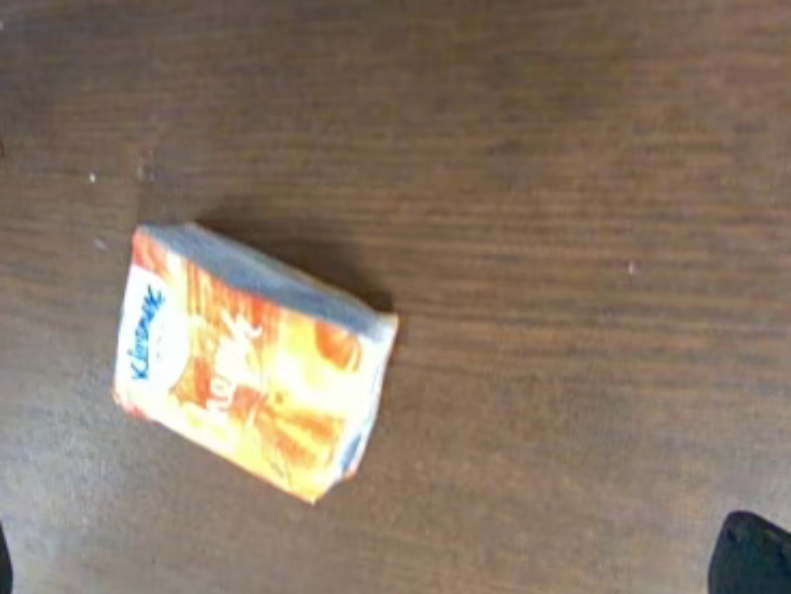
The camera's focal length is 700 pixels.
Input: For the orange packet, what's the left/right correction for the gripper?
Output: left by 0.025m
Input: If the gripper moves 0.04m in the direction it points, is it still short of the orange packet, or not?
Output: yes
